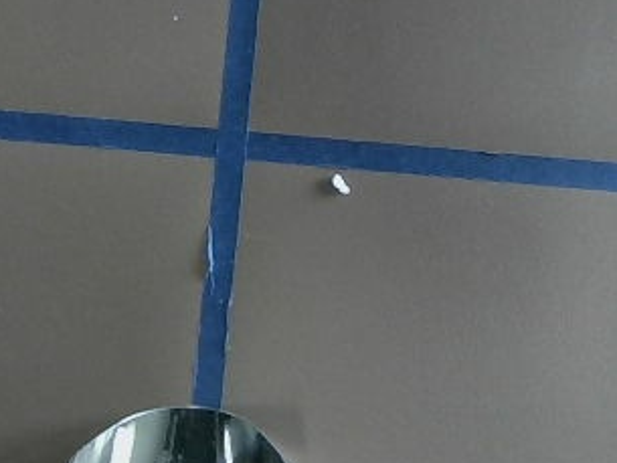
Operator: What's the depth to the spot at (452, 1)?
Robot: 32.2 centimeters
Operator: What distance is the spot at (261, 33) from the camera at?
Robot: 32.2 centimeters
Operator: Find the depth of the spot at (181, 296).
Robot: 32.1 centimeters
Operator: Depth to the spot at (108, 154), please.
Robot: 32.2 centimeters
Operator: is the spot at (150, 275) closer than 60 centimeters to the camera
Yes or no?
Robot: yes
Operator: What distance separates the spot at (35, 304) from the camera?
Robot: 32.1 centimeters
